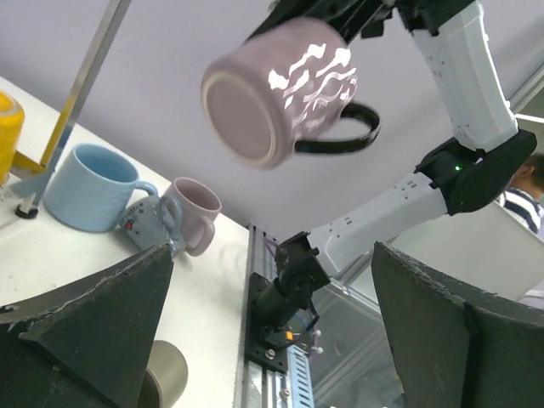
fingertip-to-yellow glazed ceramic mug @ x=12, y=114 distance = 32 centimetres.
sideways offset of the light blue mug @ x=87, y=195 from fingertips = 24 centimetres left.
camera depth of the light blue mug @ x=87, y=195 = 43 centimetres.
